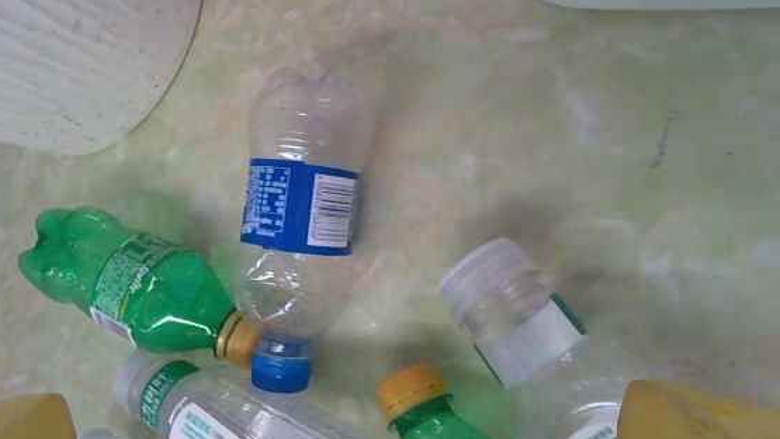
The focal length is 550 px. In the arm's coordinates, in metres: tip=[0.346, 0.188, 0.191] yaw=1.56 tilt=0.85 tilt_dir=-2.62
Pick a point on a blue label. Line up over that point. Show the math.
Blue label: pixel (300, 206)
Going straight down, the gripper lands at: (520, 379)
Gap right in the image ≈ -0.088 m
Gap up in the image ≈ 0.076 m
Image right, in the arm's axes = (cos(yaw), sin(yaw)) = (cos(1.56), sin(1.56)) = (0.011, 1.000)
Image up, in the arm's axes = (-sin(yaw), cos(yaw)) = (-1.000, 0.011)
Move = gap right × image right + gap up × image up = -0.088 × (0.011, 1.000) + 0.076 × (-1.000, 0.011) = (-0.077, -0.087) m
Target = tip + move = (0.346, 0.188) + (-0.077, -0.087) = (0.269, 0.101) m
Distance to move = √((-0.077)² + (-0.087)²) = 0.116 m
Lined up already (within 0.02 m)? 0.116 ≥ 0.02, so no
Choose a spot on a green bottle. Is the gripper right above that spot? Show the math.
Green bottle: pixel (144, 287)
Going straight down, the gripper lands at: (520, 379)
Gap right in the image ≈ -0.190 m
Gap up in the image ≈ 0.047 m
Image right, in the arm's axes = (cos(yaw), sin(yaw)) = (cos(1.56), sin(1.56)) = (0.011, 1.000)
Image up, in the arm's axes = (-sin(yaw), cos(yaw)) = (-1.000, 0.011)
Move = gap right × image right + gap up × image up = -0.190 × (0.011, 1.000) + 0.047 × (-1.000, 0.011) = (-0.049, -0.189) m
Target = tip + move = (0.346, 0.188) + (-0.049, -0.189) = (0.297, -0.001) m
Distance to move = √((-0.049)² + (-0.189)²) = 0.195 m
Lined up (within 0.02 m)? 0.195 ≥ 0.02, so no
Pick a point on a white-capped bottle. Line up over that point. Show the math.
White-capped bottle: pixel (565, 382)
Going straight down, the gripper lands at: (520, 379)
Gap right in the image ≈ 0.016 m
Gap up in the image ≈ -0.001 m
Image right, in the arm's axes = (cos(yaw), sin(yaw)) = (cos(1.56), sin(1.56)) = (0.011, 1.000)
Image up, in the arm's axes = (-sin(yaw), cos(yaw)) = (-1.000, 0.011)
Move = gap right × image right + gap up × image up = 0.016 × (0.011, 1.000) + (-0.001) × (-1.000, 0.011) = (0.001, 0.016) m
Target = tip + move = (0.346, 0.188) + (0.001, 0.016) = (0.347, 0.204) m
Distance to move = √(0.001² + 0.016²) = 0.016 m
Lined up already (within 0.02 m)? 0.016 < 0.02, so yes
